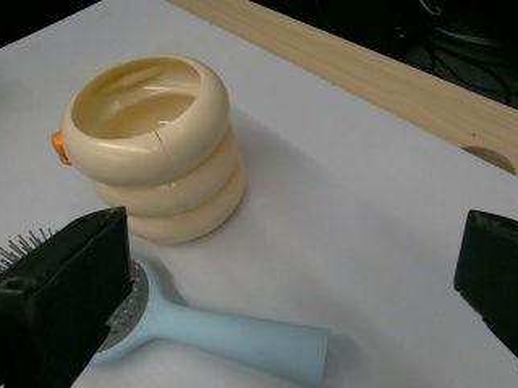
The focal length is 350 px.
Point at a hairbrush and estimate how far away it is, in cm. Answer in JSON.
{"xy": [279, 348], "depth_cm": 18.3}
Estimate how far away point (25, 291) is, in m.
0.06
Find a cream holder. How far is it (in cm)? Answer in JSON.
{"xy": [146, 136], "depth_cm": 18.3}
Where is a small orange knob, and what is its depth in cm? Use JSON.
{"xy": [59, 144], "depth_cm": 20.0}
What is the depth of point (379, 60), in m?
0.39
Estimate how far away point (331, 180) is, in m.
0.28
